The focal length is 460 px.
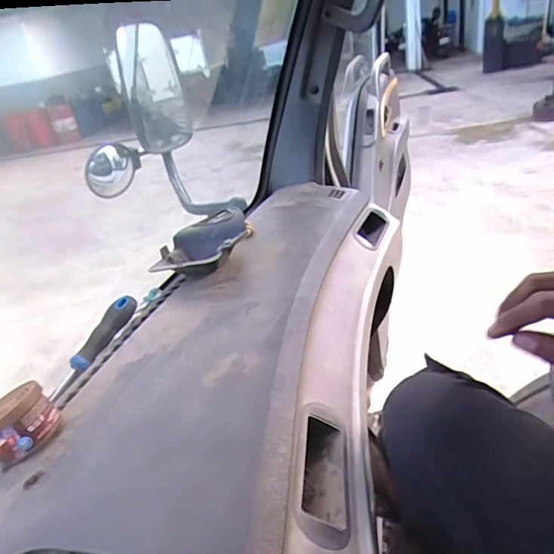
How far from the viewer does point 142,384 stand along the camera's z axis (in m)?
0.46

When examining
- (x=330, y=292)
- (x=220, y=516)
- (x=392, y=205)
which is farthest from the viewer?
(x=392, y=205)

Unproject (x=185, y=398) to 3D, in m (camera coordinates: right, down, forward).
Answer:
(-0.087, 0.115, 0.438)

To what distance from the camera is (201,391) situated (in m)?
0.44

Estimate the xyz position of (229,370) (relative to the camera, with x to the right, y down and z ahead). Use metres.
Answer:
(-0.047, 0.094, 0.461)

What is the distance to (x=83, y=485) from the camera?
0.35m

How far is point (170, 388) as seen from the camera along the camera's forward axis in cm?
45.0

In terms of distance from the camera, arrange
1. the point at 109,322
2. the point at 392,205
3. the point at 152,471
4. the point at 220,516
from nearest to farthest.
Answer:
1. the point at 220,516
2. the point at 152,471
3. the point at 109,322
4. the point at 392,205

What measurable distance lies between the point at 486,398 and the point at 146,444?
0.29m

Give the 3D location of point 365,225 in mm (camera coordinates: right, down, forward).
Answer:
(161, -94, 834)

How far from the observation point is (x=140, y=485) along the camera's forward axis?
0.35 meters

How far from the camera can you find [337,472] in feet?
1.35

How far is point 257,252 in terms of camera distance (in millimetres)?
693

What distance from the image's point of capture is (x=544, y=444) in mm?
374

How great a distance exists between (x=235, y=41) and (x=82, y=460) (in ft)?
2.53

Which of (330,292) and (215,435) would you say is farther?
(330,292)

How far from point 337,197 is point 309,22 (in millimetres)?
297

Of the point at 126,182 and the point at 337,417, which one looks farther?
the point at 126,182

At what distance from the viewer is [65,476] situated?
0.36 meters

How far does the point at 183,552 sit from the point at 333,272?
17.88 inches

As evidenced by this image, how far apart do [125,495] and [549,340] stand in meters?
0.35

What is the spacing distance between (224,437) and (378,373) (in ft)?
3.27

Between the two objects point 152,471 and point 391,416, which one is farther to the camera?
point 391,416
